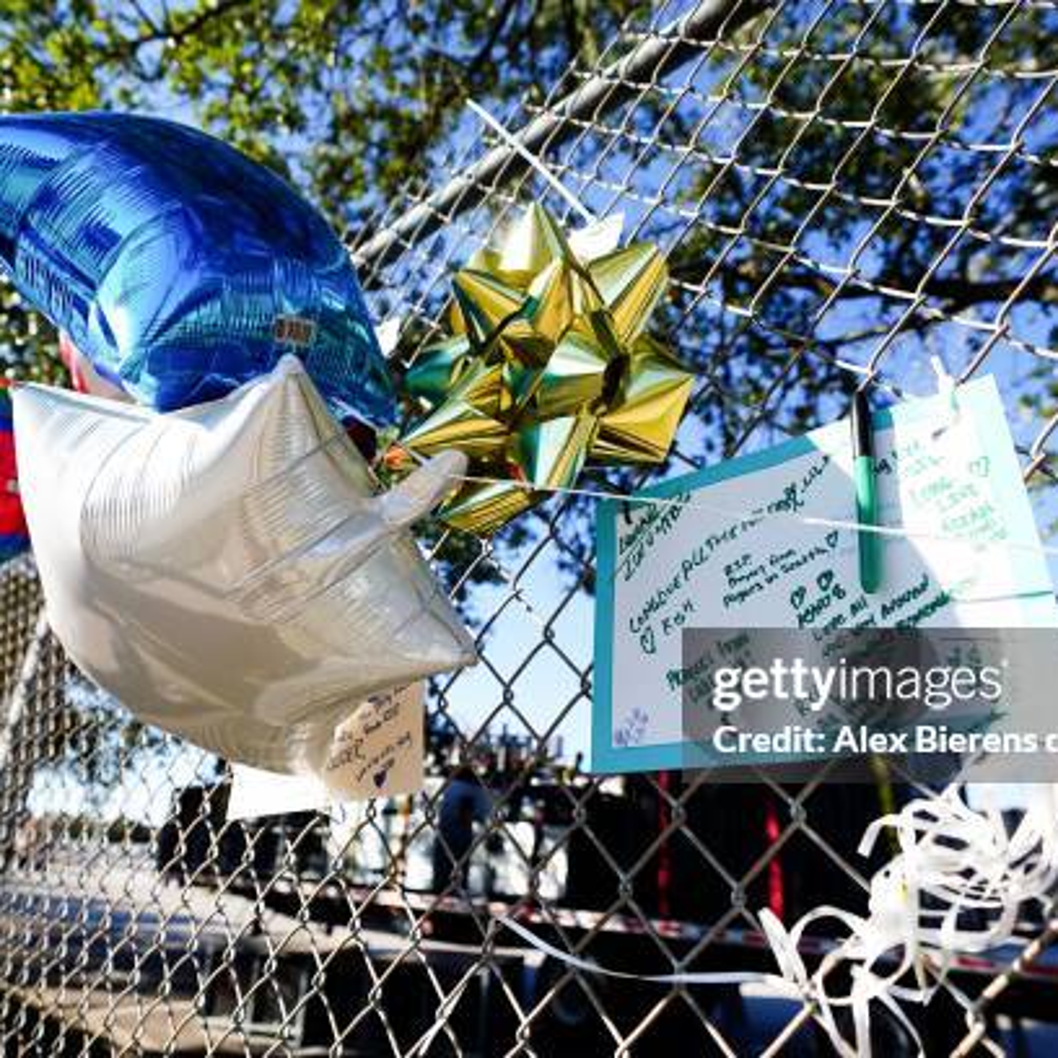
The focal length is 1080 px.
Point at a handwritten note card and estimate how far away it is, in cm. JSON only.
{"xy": [799, 561], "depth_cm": 67.5}
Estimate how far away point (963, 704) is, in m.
0.593
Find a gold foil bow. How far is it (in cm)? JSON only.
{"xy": [545, 369], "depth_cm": 75.2}
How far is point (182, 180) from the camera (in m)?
0.801
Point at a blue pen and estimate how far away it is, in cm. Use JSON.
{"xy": [864, 493], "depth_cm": 64.7}
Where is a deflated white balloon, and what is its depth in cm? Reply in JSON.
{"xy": [232, 561], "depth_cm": 63.4}
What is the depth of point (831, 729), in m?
0.653
